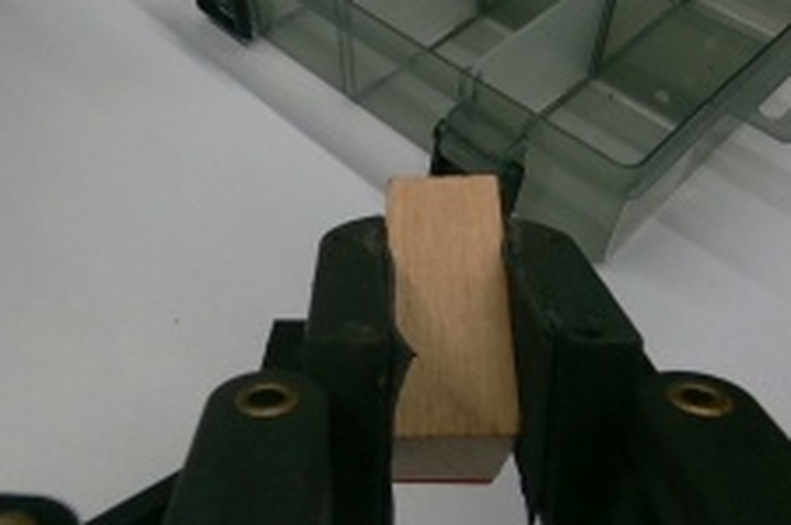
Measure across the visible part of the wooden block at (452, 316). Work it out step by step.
Real size ~ 3.5 cm
Edge pixels: (451, 180), (455, 481)
Apparent size = sqrt((455 - 451)**2 + (481 - 180)**2) = 301 px
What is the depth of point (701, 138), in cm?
19.1
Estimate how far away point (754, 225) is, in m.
0.21
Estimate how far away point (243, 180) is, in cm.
22.8
